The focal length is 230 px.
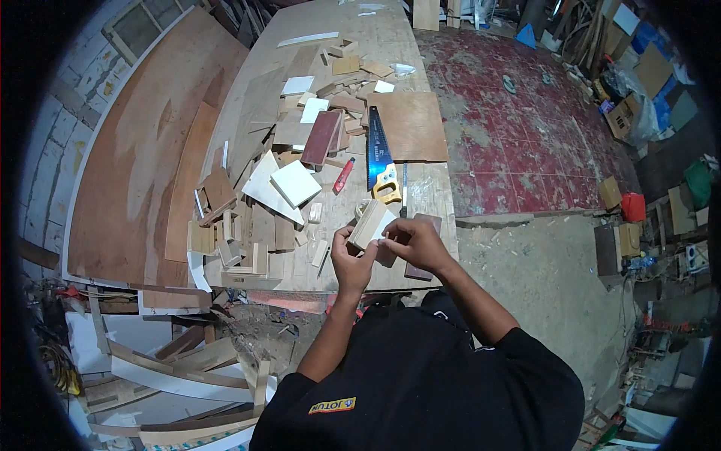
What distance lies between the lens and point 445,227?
2.561 ft

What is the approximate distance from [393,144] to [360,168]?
0.157 m

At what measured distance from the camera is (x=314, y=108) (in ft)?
2.828

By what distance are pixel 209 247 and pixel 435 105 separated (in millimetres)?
1089

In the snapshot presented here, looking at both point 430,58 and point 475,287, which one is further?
point 430,58

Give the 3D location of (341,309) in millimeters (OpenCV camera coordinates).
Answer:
(-58, 142, 412)

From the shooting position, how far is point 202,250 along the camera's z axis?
70.9cm

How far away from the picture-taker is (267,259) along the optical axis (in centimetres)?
66.7

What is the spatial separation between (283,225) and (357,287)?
19.23 inches

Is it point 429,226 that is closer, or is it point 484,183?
point 429,226

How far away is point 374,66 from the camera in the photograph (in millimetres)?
953

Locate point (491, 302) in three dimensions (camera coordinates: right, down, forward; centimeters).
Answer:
(22.7, 13.2, 38.9)

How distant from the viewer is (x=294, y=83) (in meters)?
0.943

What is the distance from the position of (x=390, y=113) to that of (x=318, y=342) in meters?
0.830

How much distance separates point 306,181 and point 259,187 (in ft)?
0.584

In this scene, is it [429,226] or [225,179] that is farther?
[225,179]

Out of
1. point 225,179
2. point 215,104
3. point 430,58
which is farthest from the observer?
point 430,58

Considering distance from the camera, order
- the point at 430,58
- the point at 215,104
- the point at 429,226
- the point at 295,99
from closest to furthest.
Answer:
the point at 429,226 → the point at 295,99 → the point at 215,104 → the point at 430,58

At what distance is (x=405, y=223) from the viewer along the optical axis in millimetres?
400

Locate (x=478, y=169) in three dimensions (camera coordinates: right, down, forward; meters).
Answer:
(0.729, -0.439, 1.437)

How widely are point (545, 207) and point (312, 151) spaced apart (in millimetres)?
1639

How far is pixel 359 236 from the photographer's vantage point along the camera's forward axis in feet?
1.415

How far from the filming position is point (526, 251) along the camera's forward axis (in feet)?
4.677
